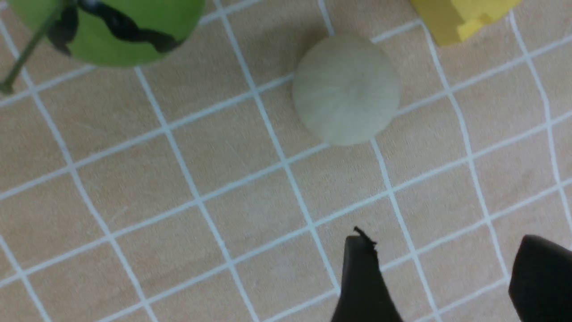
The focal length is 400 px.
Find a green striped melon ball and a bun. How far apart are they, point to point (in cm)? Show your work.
Green striped melon ball: pixel (107, 27), depth ≈ 13.4 cm
Bun: pixel (346, 90), depth ≈ 20.5 cm
Gap across the image ≈ 8.9 cm
Depth gap = 20.5 − 13.4 = 7.1 cm
Straight-line distance = √(gap across the image² + depth gap²) = √(8.9² + 7.1²) = 11.4 cm
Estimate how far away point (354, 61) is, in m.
0.203
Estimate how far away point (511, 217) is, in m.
0.232
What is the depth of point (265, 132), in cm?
20.9
